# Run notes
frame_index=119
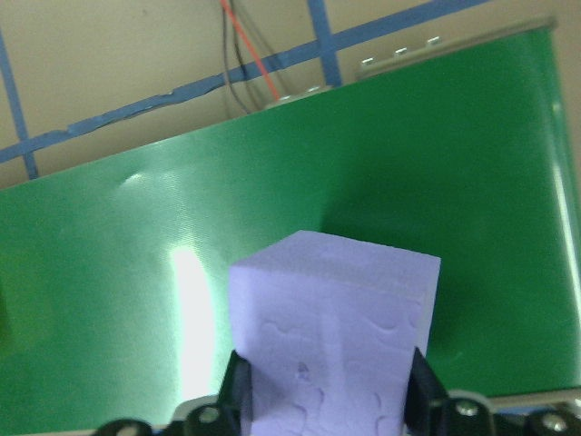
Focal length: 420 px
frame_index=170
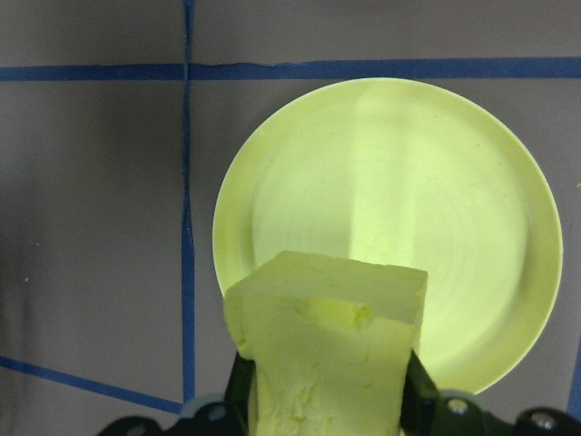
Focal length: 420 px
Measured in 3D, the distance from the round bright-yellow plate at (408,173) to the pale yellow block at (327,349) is 128 mm.
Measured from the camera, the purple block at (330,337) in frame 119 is 130 mm away.
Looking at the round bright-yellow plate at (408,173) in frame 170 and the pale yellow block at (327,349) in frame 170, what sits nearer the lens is the pale yellow block.
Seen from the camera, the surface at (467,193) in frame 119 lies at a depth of 178 mm.
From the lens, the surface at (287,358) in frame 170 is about 136 mm away.
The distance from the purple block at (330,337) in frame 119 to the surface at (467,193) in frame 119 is 91 mm.
